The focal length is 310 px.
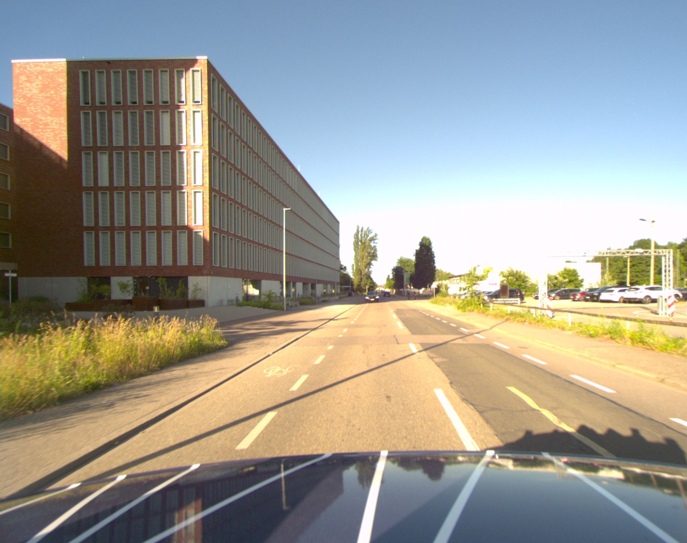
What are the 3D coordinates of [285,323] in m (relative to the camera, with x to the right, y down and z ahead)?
(-3.04, 2.91, 17.85)

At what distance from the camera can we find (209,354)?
8.93 meters

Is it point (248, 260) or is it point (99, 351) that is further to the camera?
point (248, 260)

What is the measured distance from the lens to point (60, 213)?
101 feet

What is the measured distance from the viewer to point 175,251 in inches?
1144

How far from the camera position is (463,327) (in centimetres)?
1429

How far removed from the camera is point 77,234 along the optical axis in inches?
1201

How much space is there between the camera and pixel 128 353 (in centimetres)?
693

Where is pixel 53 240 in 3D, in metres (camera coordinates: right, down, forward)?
(-24.36, -2.48, 30.84)

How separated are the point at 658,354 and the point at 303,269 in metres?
50.5

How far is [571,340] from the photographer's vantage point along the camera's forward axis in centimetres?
958

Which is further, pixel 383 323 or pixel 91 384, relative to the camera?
pixel 383 323

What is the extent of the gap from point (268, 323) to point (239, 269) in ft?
56.3

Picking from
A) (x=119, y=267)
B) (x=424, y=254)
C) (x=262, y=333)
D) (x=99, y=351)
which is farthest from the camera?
(x=424, y=254)

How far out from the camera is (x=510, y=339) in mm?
10656

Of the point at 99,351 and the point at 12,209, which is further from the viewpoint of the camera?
the point at 12,209

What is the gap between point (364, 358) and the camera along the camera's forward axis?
320 inches

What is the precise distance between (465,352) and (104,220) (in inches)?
1296

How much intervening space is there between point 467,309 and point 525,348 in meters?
15.3

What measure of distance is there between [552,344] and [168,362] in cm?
1070

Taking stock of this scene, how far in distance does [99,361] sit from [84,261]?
1154 inches

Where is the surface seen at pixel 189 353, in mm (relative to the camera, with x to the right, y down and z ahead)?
(-3825, 2122, 8457)

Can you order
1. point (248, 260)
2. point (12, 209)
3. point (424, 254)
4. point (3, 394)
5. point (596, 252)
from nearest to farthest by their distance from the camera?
point (3, 394)
point (596, 252)
point (248, 260)
point (12, 209)
point (424, 254)
